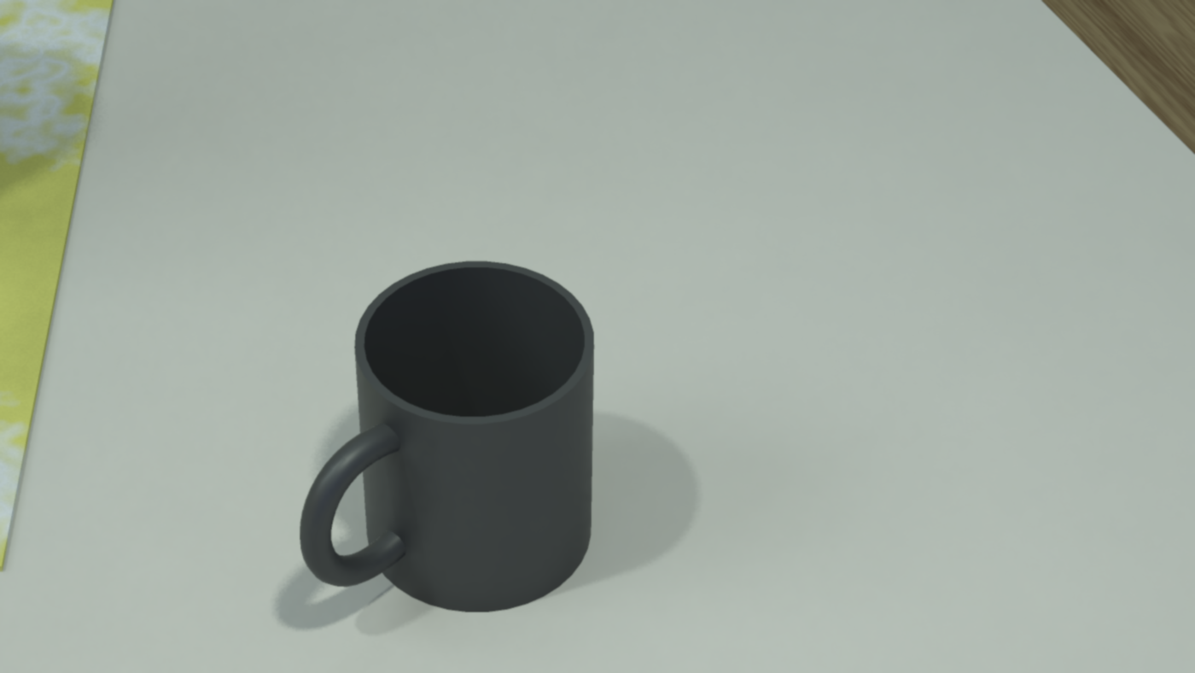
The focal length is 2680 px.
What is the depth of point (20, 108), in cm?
105.3
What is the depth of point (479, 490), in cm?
82.8
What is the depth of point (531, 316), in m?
0.869
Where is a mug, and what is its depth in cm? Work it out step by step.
Location: (465, 476)
Opposite edges: (429, 604), (501, 263)
Size in pixels = √((501 - 429)² + (604 - 263)²) = 349 px
True size ≈ 11.3 cm
Distance = focal length × true size / size in pixels = 2680 × 11.3 / 349 = 86.8 cm
